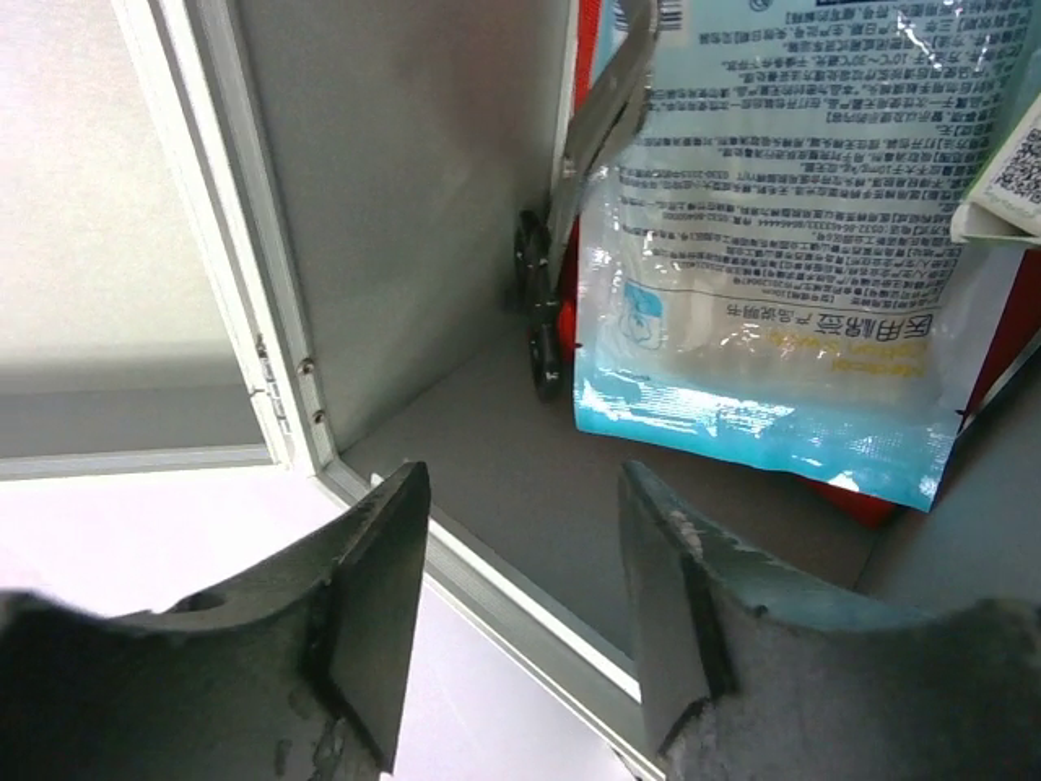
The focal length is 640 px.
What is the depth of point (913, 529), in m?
0.16
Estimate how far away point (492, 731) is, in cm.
45.3
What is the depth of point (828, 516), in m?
0.20
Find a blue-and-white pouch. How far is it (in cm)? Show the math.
Pixel: (781, 246)
Opposite edges: (591, 179), (960, 251)
Size in the image = √((960 - 591)² + (251 - 179)²) = 376 px
Actual size ≈ 7.1 cm
Depth = focal length · actual size / size in the image = 640 · 7.1 / 376 = 12.1 cm
